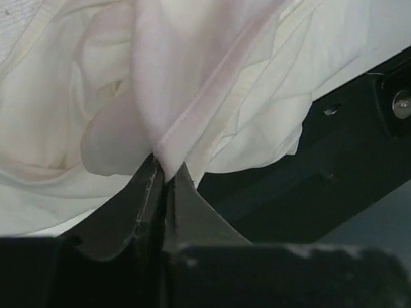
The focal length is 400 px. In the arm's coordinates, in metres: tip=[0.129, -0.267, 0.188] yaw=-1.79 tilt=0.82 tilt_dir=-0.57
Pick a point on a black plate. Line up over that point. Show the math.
Black plate: pixel (344, 157)
Spot straight below the gripper: (99, 116)
Offset right in the image ≈ 0.240 m
Offset up in the image ≈ -0.048 m
Image right, in the arm's axes = (cos(yaw), sin(yaw)) = (cos(-1.79), sin(-1.79)) = (-0.217, -0.976)
Image up, in the arm's axes = (-sin(yaw), cos(yaw)) = (0.976, -0.217)
Move = offset right × image right + offset up × image up = 0.240 × (-0.217, -0.976) + (-0.048) × (0.976, -0.217) = (-0.099, -0.224) m
New position = tip + move = (0.129, -0.267) + (-0.099, -0.224) = (0.030, -0.491) m
Length of the move = √((-0.099)² + (-0.224)²) = 0.245 m
Lined up before the move (within 0.02 m)? 0.245 ≥ 0.02, so no
